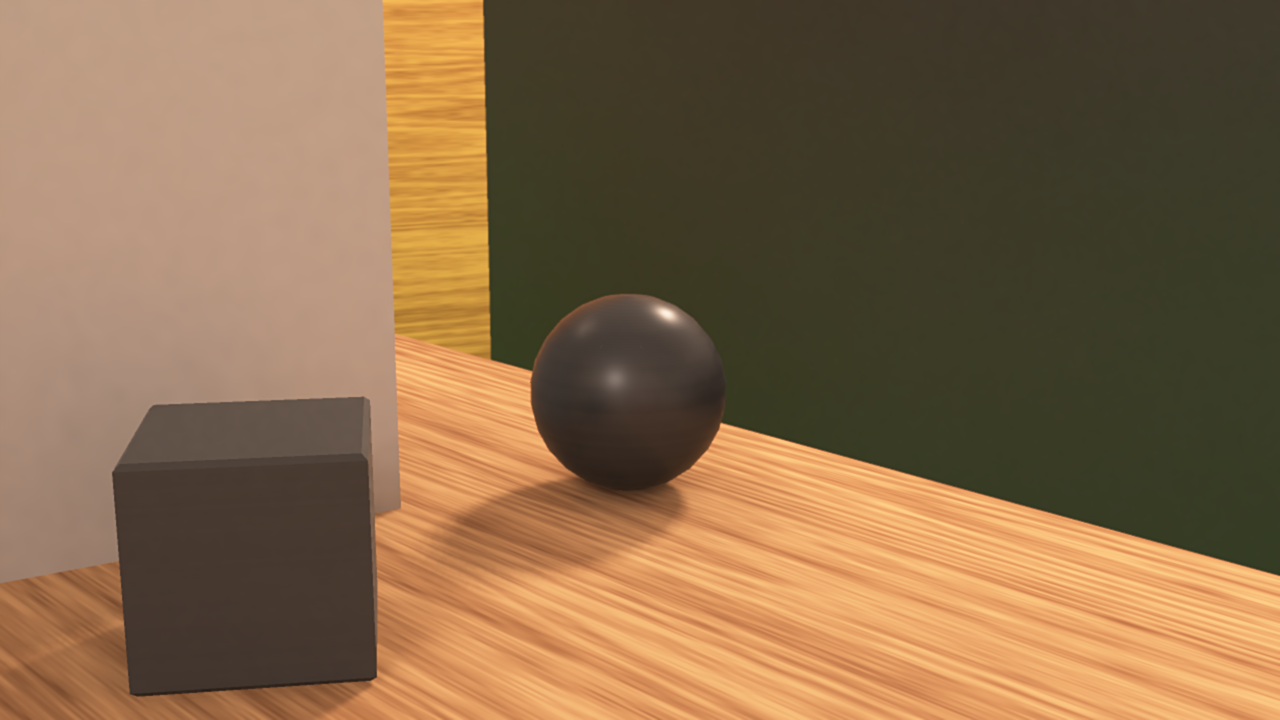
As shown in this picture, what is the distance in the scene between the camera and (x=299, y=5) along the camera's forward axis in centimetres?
33.6

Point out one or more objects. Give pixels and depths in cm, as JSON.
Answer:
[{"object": "cube", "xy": [248, 546], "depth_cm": 26.7}]

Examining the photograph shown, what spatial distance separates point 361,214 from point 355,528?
0.106 metres

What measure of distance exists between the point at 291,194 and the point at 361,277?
0.085 ft

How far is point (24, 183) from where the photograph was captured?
312mm

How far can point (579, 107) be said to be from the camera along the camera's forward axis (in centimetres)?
102.3

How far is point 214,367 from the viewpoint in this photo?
341mm

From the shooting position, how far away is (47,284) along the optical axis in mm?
318

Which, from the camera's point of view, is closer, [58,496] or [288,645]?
[288,645]

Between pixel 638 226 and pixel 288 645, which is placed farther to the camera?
pixel 638 226

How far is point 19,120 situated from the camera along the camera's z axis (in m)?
0.309

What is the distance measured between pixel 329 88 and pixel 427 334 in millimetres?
2700

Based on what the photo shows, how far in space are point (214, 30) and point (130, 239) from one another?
0.048m

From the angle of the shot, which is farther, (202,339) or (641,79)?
(641,79)

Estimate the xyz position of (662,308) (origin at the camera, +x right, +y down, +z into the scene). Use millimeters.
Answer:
(6, -13, 375)

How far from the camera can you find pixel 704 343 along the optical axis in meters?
0.375

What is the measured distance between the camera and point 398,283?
297.3 centimetres

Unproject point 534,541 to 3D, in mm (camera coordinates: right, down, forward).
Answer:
(-24, 42, 350)
